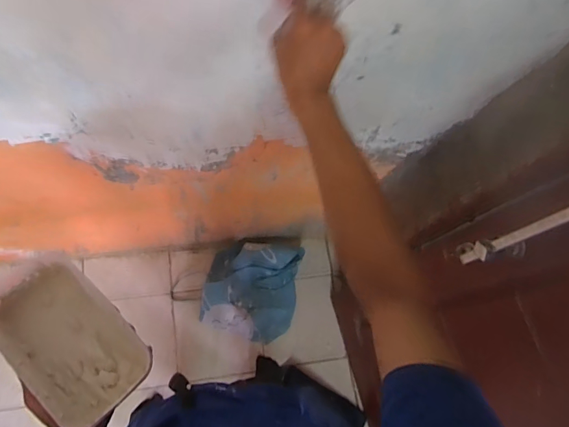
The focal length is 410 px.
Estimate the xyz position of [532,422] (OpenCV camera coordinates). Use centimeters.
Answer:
(44.3, 37.5, 77.2)

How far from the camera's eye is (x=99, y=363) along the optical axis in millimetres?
461

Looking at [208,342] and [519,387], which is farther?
[208,342]

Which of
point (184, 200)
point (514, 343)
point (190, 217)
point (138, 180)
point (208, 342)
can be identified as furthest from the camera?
point (208, 342)

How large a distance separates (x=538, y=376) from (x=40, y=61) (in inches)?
36.57

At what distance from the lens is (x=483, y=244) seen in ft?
2.316

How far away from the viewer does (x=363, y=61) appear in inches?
25.04

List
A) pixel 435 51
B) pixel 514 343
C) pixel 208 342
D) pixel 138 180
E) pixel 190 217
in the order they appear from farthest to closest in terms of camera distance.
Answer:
pixel 208 342
pixel 190 217
pixel 138 180
pixel 514 343
pixel 435 51

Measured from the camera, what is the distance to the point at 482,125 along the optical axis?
897mm

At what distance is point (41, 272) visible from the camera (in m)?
0.465

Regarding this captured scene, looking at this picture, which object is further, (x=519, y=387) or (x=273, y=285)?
(x=273, y=285)

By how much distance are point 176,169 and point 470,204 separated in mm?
671

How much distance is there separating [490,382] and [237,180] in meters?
0.690

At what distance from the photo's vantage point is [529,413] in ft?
2.554

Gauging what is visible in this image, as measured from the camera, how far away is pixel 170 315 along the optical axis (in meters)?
1.434

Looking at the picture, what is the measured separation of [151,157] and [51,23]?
15.04 inches

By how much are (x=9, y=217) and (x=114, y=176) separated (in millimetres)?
353

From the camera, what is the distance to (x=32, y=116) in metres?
0.619

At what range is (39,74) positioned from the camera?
1.743 ft

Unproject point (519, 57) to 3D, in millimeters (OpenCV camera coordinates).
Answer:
(385, -258, 709)

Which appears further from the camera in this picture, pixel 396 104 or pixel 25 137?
pixel 396 104

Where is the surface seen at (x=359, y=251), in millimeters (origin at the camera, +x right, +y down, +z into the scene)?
(75, 39, 422)

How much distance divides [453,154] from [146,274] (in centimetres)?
107.1
